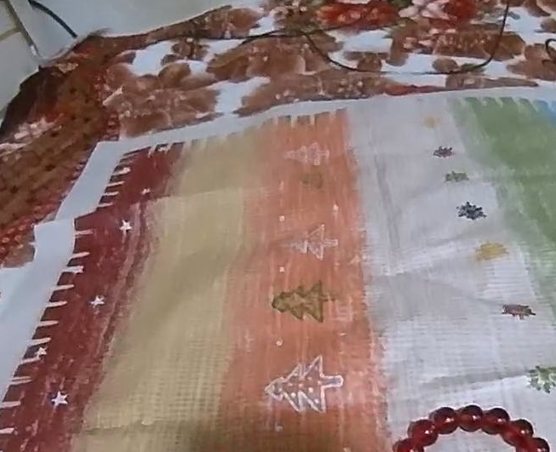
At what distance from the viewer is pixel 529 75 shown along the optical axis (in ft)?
2.136

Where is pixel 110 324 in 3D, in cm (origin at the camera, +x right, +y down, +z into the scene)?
(-12.4, 6.5, 36.4)

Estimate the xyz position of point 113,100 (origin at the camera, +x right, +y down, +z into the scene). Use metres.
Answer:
(-0.258, -0.200, 0.770)

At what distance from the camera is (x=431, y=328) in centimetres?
29.9

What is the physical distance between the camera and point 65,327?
1.227 feet

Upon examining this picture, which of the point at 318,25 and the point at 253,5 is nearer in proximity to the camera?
the point at 318,25

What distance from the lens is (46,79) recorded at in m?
0.876

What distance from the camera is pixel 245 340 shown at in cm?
32.2

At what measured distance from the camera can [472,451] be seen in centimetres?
22.4

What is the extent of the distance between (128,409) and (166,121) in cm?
46.2

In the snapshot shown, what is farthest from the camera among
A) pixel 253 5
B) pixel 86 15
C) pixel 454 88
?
pixel 86 15

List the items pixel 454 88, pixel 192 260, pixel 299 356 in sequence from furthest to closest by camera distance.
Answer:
pixel 454 88 → pixel 192 260 → pixel 299 356

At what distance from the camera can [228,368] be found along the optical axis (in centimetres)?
30.5

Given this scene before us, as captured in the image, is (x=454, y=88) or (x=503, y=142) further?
(x=454, y=88)

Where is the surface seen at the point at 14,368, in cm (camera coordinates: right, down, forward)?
(-20.2, 9.1, 34.7)

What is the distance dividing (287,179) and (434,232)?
15.7cm

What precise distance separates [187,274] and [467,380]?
0.719ft

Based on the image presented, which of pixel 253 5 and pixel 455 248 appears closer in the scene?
pixel 455 248

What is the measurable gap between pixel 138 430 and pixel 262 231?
190 millimetres

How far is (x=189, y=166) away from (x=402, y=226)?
0.852 ft

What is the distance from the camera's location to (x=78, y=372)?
330mm

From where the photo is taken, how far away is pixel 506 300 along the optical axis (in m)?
0.308

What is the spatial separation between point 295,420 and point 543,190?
29.8 cm
